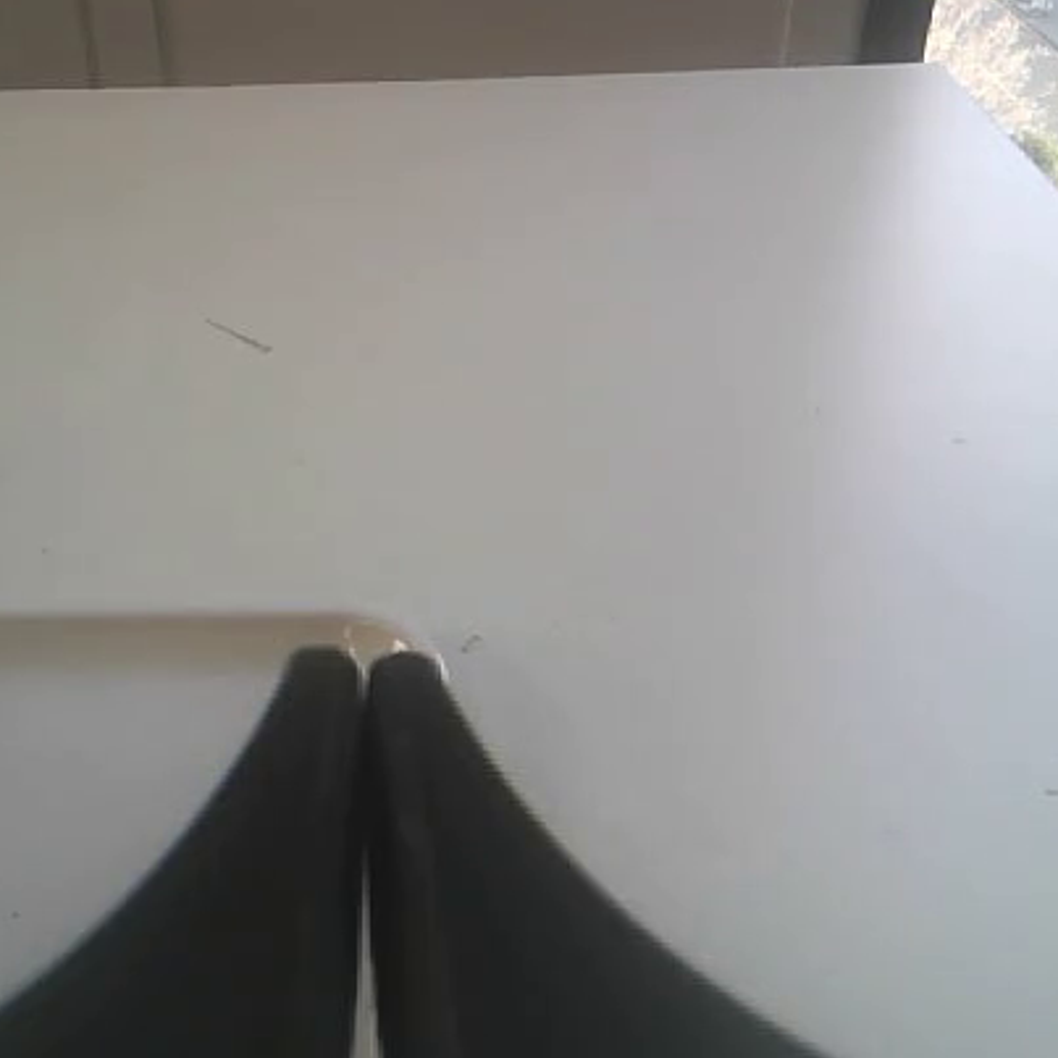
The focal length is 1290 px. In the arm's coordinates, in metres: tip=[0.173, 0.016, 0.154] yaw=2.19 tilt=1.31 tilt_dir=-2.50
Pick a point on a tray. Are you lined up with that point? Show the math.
Tray: at (43, 636)
Where the gripper would land if lowered straight down: below the image
Gap right in the image ≈ -0.104 m
Gap up in the image ≈ 0.191 m
Image right, in the arm's axes = (cos(yaw), sin(yaw)) = (cos(2.19), sin(2.19)) = (-0.580, 0.814)
Image up, in the arm's axes = (-sin(yaw), cos(yaw)) = (-0.814, -0.580)
Move = gap right × image right + gap up × image up = -0.104 × (-0.580, 0.814) + 0.191 × (-0.814, -0.580) = (-0.095, -0.195) m
Goal = tip + move = (0.173, 0.016) + (-0.095, -0.195) = (0.078, -0.179) m
Length of the move = √((-0.095)² + (-0.195)²) = 0.217 m
Lined up (within 0.02 m)? 0.217 ≥ 0.02, so no
